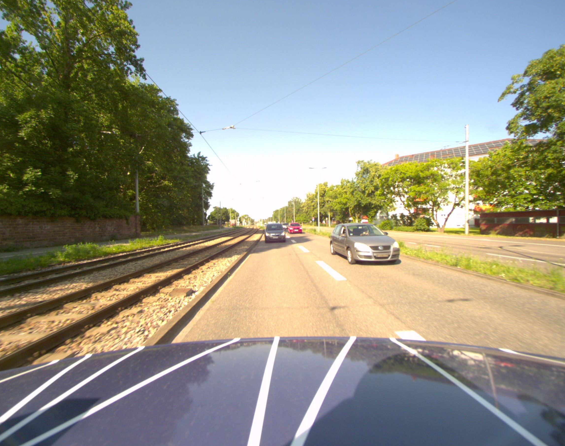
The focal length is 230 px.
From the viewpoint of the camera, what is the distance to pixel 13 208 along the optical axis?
457 inches

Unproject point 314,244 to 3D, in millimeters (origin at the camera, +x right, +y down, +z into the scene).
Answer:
(2252, 1576, 16267)

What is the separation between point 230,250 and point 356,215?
44470 mm

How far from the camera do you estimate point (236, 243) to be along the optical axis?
1835cm

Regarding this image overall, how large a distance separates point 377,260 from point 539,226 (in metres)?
19.1

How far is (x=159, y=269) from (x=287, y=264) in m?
4.69

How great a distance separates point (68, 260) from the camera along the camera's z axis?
9.43 m

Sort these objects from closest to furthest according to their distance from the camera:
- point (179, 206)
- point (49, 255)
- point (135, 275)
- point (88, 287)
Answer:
point (88, 287)
point (135, 275)
point (49, 255)
point (179, 206)

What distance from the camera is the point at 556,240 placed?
15082mm

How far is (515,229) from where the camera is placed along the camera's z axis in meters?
20.3

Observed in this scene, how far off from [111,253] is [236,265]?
26.0 feet

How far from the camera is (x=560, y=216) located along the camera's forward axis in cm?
1703

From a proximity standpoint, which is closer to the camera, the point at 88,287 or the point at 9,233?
the point at 88,287

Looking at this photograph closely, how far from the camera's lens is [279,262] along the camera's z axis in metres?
9.26

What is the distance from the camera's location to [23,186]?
482 inches

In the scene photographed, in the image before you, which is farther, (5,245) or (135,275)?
(5,245)

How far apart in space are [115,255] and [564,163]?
28.1m

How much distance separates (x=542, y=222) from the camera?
18.2 metres

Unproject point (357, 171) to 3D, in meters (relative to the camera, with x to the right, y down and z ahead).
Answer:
(14.45, -9.93, 43.77)

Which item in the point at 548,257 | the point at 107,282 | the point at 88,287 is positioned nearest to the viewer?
the point at 88,287

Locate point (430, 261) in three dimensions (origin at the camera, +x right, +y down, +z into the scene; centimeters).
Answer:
(518, 135, 803)

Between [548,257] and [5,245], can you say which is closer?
[548,257]

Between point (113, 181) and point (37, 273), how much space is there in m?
13.4
